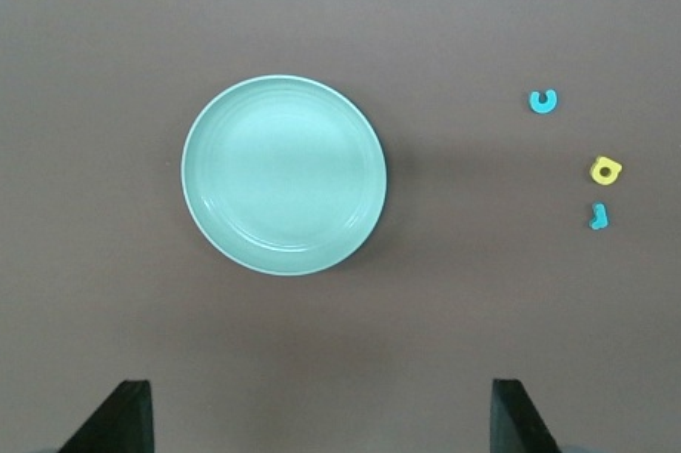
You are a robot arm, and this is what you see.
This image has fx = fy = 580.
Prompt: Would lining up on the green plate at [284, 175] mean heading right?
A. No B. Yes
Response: A

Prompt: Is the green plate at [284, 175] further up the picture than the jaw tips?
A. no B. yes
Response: B

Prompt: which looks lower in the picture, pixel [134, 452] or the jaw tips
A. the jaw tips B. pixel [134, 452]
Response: B

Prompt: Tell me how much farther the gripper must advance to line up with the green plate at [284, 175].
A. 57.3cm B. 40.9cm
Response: B

